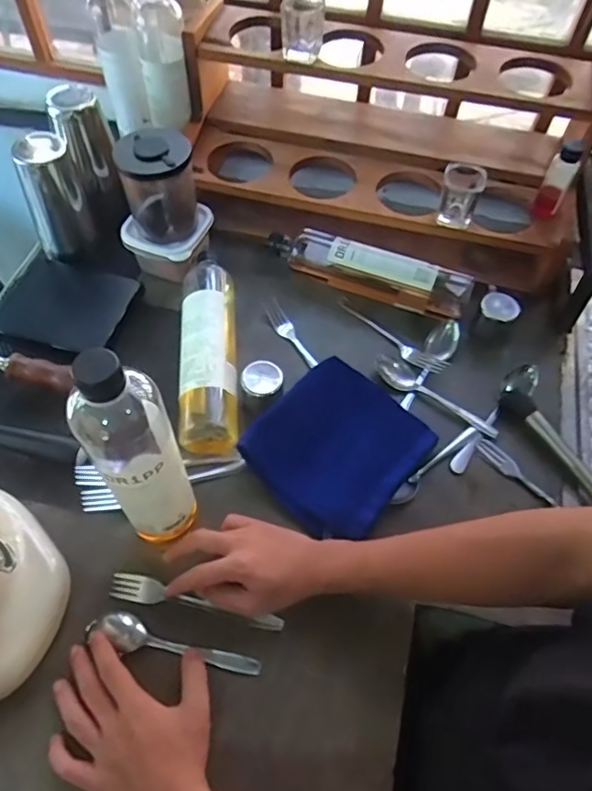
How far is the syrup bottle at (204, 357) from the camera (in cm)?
65.5
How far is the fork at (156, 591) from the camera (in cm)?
52.4
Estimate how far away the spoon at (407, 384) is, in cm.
65.7
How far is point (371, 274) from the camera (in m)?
0.705
